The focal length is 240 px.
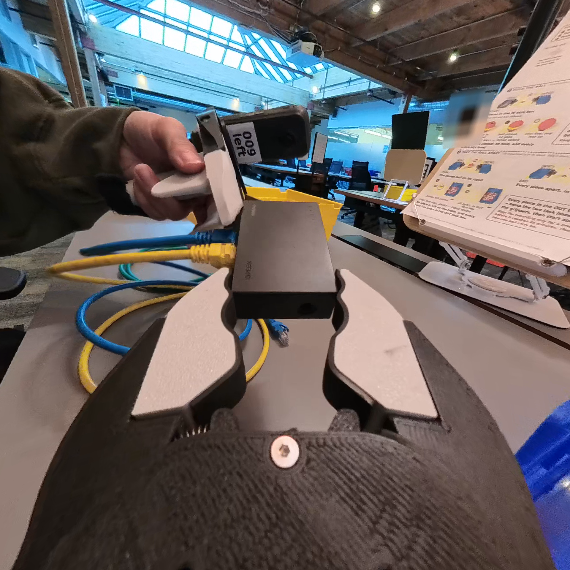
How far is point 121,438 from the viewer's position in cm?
5.5

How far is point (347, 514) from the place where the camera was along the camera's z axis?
42 mm

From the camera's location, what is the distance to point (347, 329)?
3.41 inches

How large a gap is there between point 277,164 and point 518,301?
4.518m

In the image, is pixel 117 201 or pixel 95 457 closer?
pixel 95 457

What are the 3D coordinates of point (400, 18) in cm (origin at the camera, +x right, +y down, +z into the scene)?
(197.1, -453.0, 406.6)

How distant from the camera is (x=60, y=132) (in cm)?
21.4

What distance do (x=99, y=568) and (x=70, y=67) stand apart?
5639mm

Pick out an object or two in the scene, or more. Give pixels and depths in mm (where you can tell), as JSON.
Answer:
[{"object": "yellow plug", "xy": [215, 254], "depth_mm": 138}, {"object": "green cable", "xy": [123, 271]}, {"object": "yellow bin", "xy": [304, 197]}, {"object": "grey table", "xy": [416, 314]}, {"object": "black switch", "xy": [283, 246], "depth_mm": 135}, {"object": "stand", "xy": [493, 287], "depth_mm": 459}]

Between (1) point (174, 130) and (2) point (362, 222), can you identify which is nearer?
(1) point (174, 130)

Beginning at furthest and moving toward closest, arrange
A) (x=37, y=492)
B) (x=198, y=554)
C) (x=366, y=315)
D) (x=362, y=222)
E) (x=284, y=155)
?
(x=362, y=222) > (x=284, y=155) > (x=37, y=492) > (x=366, y=315) > (x=198, y=554)

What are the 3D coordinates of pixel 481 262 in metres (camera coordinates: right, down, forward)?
(1.403, -0.158, 1.708)

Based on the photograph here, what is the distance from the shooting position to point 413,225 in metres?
0.483

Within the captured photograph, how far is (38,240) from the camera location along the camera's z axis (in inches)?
9.88

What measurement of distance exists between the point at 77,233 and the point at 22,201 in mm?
278

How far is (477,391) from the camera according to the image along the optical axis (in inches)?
9.23

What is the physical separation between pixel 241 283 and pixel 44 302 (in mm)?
291

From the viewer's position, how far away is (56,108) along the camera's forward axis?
22.0cm
